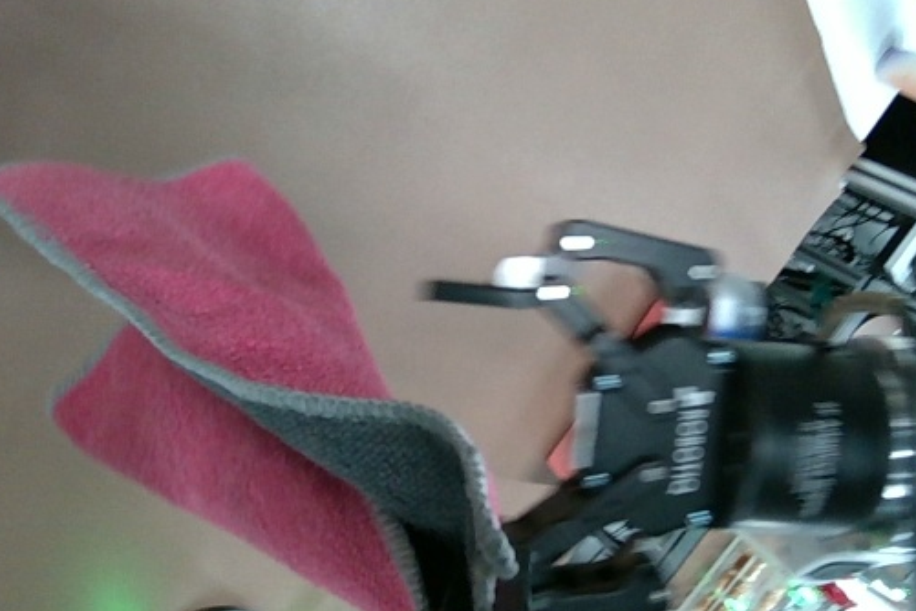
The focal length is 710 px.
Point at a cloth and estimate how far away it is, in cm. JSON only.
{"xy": [236, 397], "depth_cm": 15.3}
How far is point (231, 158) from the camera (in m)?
0.51
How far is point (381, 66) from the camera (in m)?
0.55
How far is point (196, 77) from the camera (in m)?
0.47
